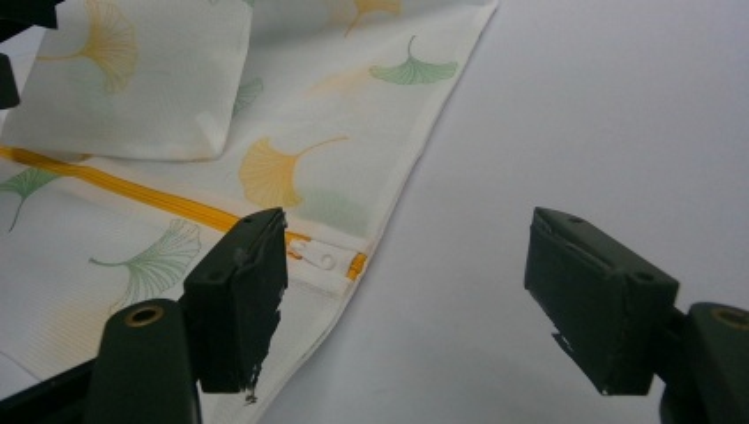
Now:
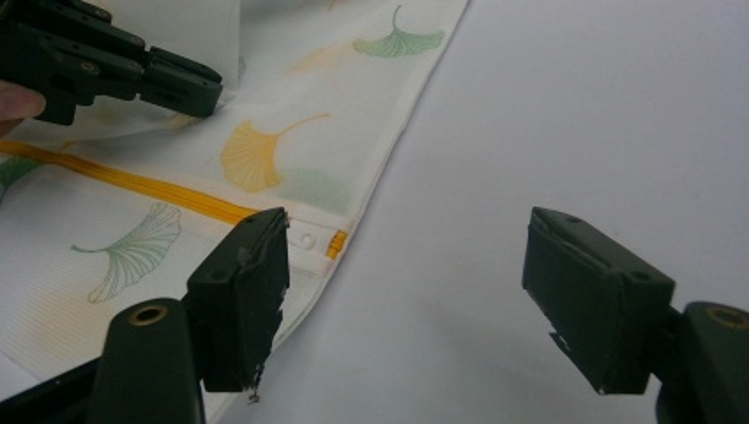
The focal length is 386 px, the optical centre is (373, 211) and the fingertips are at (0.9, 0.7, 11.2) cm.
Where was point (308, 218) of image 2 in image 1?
[327, 239]
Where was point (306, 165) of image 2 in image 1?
[325, 186]
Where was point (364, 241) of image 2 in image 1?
[383, 264]
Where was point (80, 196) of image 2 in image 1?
[98, 210]
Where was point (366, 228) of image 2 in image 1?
[385, 251]
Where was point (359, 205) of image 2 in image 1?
[377, 228]
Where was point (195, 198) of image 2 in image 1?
[214, 215]
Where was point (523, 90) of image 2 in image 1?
[536, 120]
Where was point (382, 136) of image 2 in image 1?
[399, 161]
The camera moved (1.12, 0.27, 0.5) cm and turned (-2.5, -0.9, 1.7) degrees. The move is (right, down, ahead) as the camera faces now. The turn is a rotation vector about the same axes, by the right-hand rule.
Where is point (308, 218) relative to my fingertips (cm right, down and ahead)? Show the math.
Same point in image 1: (327, 239)
Lens distortion: small
Corrected for the turn = (327, 239) rotated by (2.5, 0.9, -1.7) degrees = (334, 223)
Shift in x = 334 - 308 = 26 px
Pixels from centre = 334 - 373 = -39 px
Depth = (focal length · move right - pixels from centre · move ahead) / shift = (386 · 1.12 - (-39) · 0.5) / 26 = (432.32 - (-19.5)) / 26 = 451.82 / 26 = 17.4 cm
Right of the camera = (x - centre x) · depth / focal length = (308 - 373) · 17.4 / 386 = -2.9 cm
Down from the camera = (y - centre y) · depth / focal length = (218 - 211) · 17.4 / 386 = 0.3 cm
Offset = (right, down, depth) - fingertips = (-2.9, 0.3, 17.4) - (0.9, 0.7, 11.2) = (-3.8, -0.4, 6.2) cm
If I closed now, would that point be between the fingertips? no
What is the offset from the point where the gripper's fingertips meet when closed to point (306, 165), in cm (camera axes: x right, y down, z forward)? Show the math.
Same point in image 1: (325, 186)
Lens distortion: small
Corrected for the turn = (325, 186) rotated by (2.5, 0.9, -1.7) degrees = (330, 170)
Shift in x = 330 - 306 = 24 px
Pixels from centre = 330 - 373 = -43 px
Depth = (focal length · move right - pixels from centre · move ahead) / shift = (386 · 1.12 - (-43) · 0.5) / 24 = (432.32 - (-21.5)) / 24 = 453.82 / 24 = 18.9 cm
Right of the camera = (x - centre x) · depth / focal length = (306 - 373) · 18.9 / 386 = -3.3 cm
Down from the camera = (y - centre y) · depth / focal length = (165 - 211) · 18.9 / 386 = -2.3 cm
Offset = (right, down, depth) - fingertips = (-3.3, -2.3, 18.9) - (0.9, 0.7, 11.2) = (-4.2, -3.0, 7.7) cm
If I closed now, would that point be between the fingertips? no
